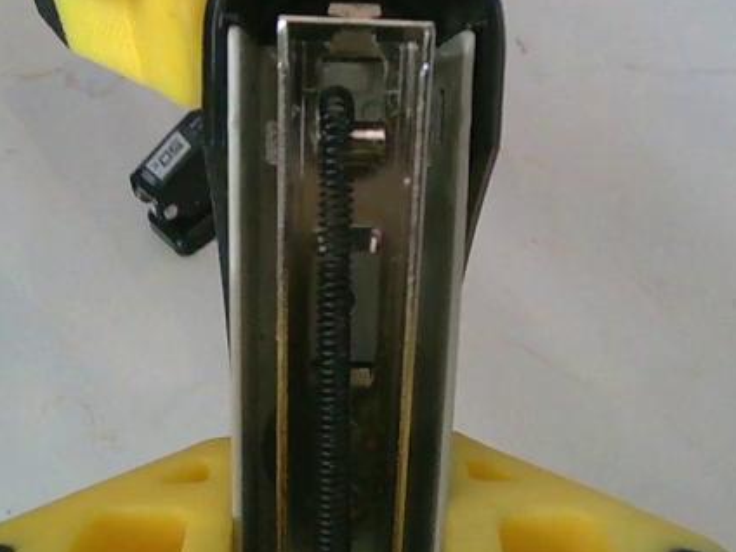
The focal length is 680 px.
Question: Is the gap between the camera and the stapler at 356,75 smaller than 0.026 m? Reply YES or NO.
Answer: NO

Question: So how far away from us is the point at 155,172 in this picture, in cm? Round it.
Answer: roughly 27 cm

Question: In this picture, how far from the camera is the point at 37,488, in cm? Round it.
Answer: roughly 23 cm

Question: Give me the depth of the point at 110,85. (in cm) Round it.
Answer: roughly 37 cm

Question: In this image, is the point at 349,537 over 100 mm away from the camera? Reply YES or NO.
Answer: NO

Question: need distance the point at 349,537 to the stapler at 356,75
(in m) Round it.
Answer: roughly 0.04 m

